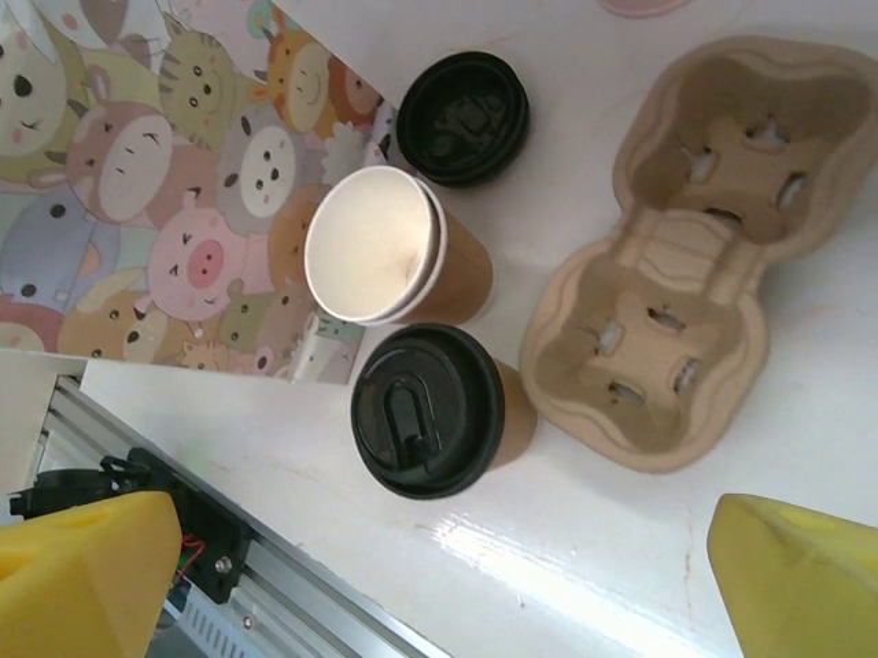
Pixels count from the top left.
* **the pulp cup carrier L/R of the jaws:** Right.
* **sideways alignment to the takeout coffee:** Left by 7 millimeters.
* **the loose black lid approach-axis distance ahead of gripper:** 332 millimeters.
* **side offset from the gripper to the open brown cup:** Left by 44 millimeters.
* **horizontal and vertical gripper correction for the loose black lid:** Right by 16 millimeters; up by 37 millimeters.
